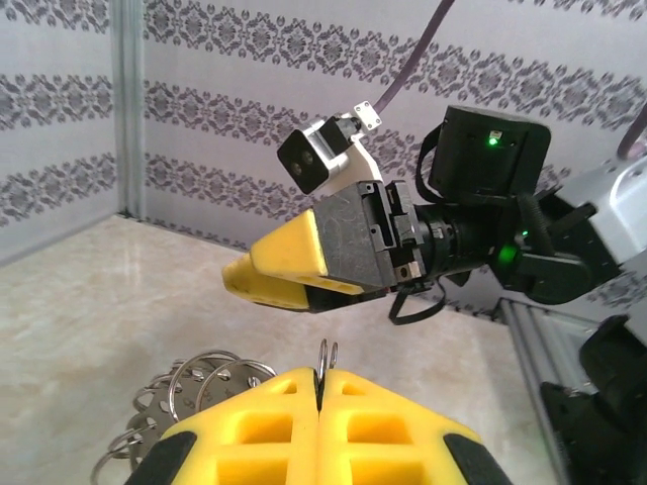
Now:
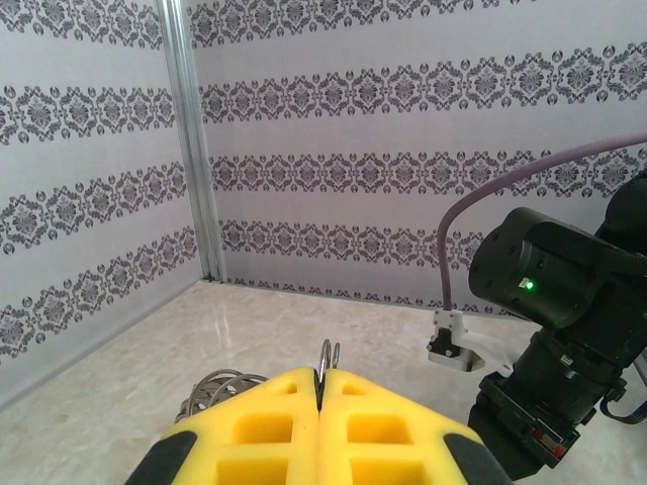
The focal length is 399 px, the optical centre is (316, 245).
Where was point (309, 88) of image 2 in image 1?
[272, 30]
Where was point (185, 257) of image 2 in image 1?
[101, 186]
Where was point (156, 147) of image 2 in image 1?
[81, 53]
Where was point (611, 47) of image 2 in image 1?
[563, 68]
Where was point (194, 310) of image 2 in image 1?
[106, 248]
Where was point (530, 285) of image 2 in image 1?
moved
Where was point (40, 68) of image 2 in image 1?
out of view
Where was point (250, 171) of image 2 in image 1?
[190, 106]
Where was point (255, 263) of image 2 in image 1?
[179, 206]
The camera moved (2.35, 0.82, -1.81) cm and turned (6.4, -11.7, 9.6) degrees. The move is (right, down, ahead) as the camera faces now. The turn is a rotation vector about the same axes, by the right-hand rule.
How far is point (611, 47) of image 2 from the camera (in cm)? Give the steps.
In image 1: (563, 68)
Lens distortion: small
With the camera's turn undone = (563, 68) rotated by (-6.4, 11.7, -9.6) degrees = (640, 47)
Parallax in x = 640 - 611 = 29 px
Pixels from centre = 640 - 316 = 324 px
Depth = (focal length * move right - pixels from centre * move ahead) / parallax = (399 * 2.35 - 324 * (-1.81)) / 29 = (937.65 - (-586.44)) / 29 = 1524.09 / 29 = 52.6 cm
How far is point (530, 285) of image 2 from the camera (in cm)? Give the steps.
In image 1: it moved, so can't triangulate
Depth by eye: about 25.3 cm
